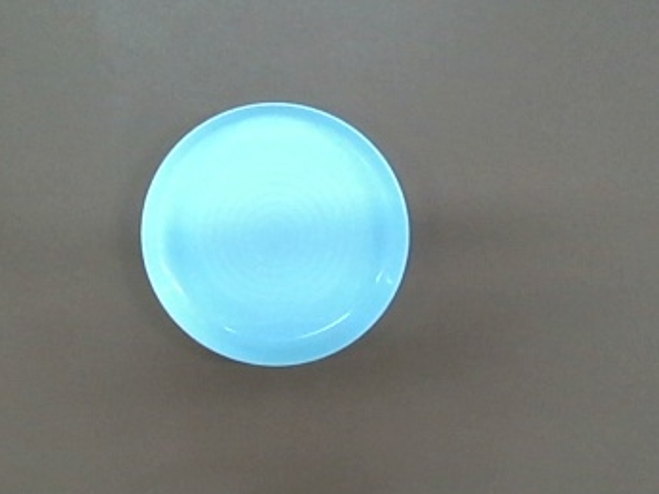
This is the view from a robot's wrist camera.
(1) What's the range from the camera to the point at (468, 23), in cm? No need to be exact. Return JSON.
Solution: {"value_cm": 50}
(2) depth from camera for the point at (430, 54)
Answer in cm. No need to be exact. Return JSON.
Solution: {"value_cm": 51}
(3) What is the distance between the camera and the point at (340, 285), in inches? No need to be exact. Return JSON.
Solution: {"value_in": 21}
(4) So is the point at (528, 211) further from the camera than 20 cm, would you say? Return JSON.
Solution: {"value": true}
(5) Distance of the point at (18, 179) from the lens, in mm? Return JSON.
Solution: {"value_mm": 505}
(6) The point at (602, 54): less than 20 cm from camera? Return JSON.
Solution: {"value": false}
